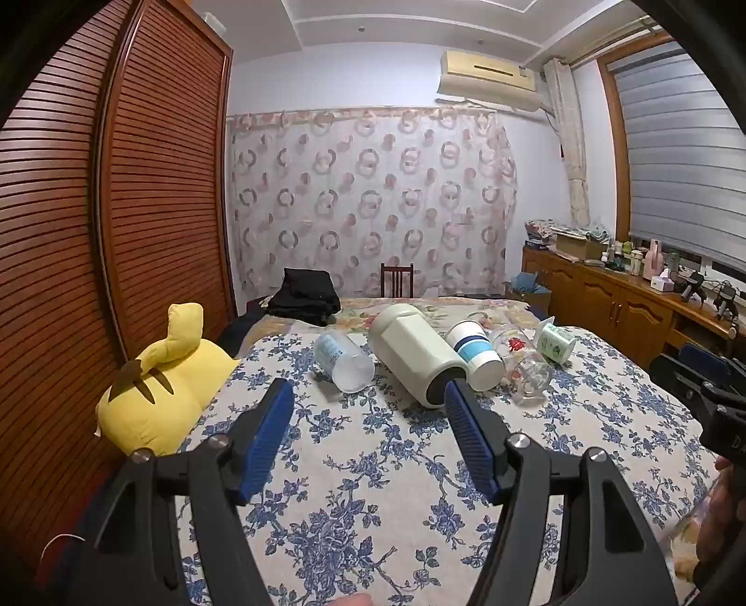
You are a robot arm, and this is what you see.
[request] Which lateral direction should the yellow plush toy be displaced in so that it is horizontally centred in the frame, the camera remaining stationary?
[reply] right
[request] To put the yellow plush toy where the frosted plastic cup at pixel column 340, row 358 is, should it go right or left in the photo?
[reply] right
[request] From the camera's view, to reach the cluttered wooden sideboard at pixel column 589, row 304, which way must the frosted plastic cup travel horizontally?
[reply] right
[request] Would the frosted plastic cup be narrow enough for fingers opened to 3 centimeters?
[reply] no
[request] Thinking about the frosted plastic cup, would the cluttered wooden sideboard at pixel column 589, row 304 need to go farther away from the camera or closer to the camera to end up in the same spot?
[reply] closer
